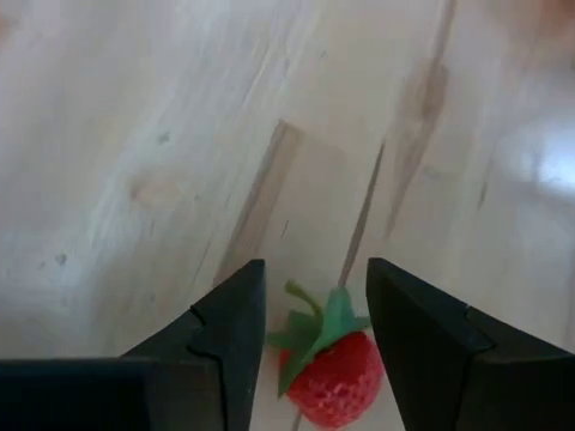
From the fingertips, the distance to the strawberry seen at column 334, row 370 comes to 28 mm.
